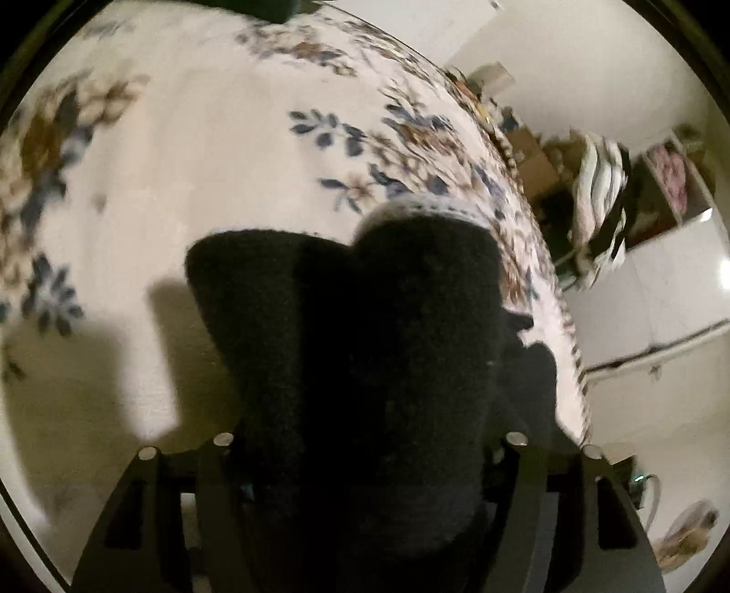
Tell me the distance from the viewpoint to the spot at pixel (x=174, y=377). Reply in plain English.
From the look of it, the spot at pixel (x=174, y=377) is 3.7 inches from the camera.
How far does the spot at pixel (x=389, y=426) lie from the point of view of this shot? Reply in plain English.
The camera sees the spot at pixel (x=389, y=426) at a depth of 2.6 inches.
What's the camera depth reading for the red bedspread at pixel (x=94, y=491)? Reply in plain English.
This image doesn't seem to have a red bedspread in it.
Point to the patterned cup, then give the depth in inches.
I don't see any patterned cup in this image.
